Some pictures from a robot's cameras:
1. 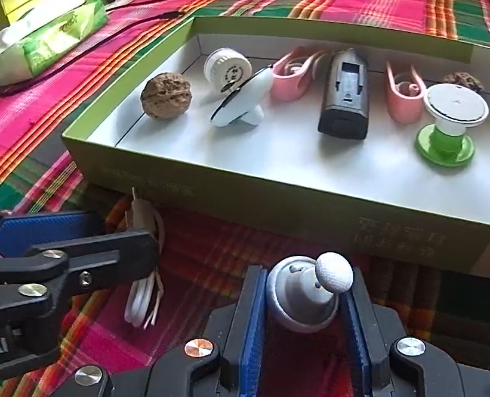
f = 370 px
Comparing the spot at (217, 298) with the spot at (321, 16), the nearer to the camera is the spot at (217, 298).
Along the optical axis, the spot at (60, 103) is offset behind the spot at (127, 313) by 0.137 meters.
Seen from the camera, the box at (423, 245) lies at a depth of 0.125 meters.
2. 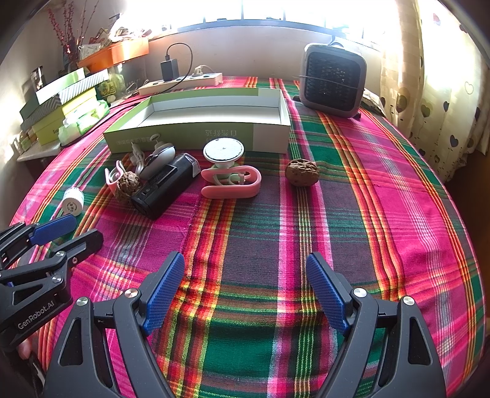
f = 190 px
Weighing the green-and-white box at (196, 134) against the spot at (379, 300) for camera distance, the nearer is the spot at (379, 300).
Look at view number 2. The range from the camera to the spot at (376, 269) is 0.110 meters.
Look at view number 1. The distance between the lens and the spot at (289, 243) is 0.155 meters.
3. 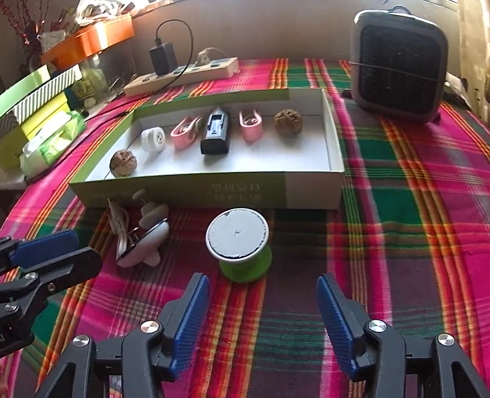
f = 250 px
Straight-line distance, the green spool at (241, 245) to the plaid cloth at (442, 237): 0.144 meters.
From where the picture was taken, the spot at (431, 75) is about 0.184 meters away.
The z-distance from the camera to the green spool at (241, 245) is 0.123 meters.
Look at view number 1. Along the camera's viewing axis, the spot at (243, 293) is 0.105 meters out.
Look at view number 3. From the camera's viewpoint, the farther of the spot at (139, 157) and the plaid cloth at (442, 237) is the spot at (139, 157).
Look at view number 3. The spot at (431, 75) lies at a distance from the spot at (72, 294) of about 0.399 meters.
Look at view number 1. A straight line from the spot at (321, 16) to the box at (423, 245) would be 0.258 meters long.
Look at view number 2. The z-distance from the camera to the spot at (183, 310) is 0.097 meters.
